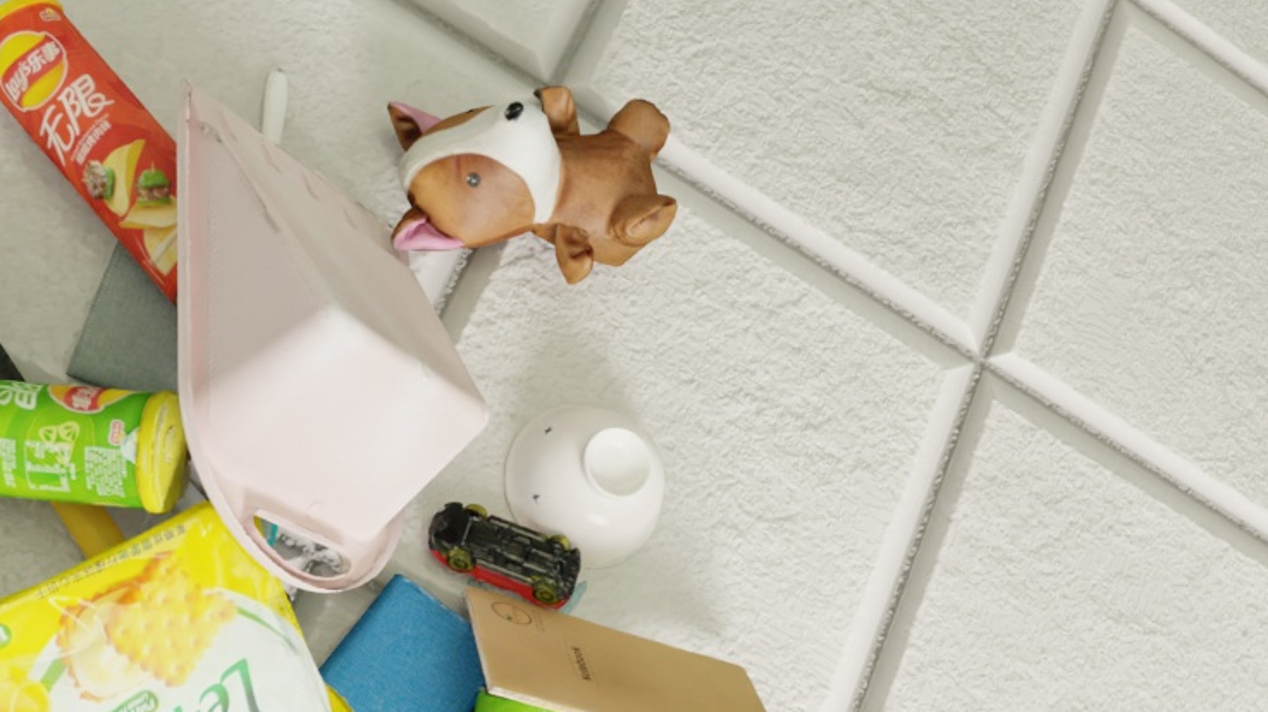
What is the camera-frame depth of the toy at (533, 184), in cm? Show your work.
Edges: (406, 201), (675, 201)
True size across the line of sight ≈ 18.4 cm
Size in the image = 675 - 406 = 269 px
Focal length ≈ 1580 px
Distance from the camera = focal length × true size / size in the image = 1580 × 18.4 / 269 = 108.1 cm
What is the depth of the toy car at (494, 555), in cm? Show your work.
Edges: (429, 523), (578, 582)
True size across the line of sight ≈ 10.8 cm
Size in the image = √((578 - 429)² + (582 - 523)²) = 160 px
Distance from the camera = focal length × true size / size in the image = 1580 × 10.8 / 160 = 106.7 cm
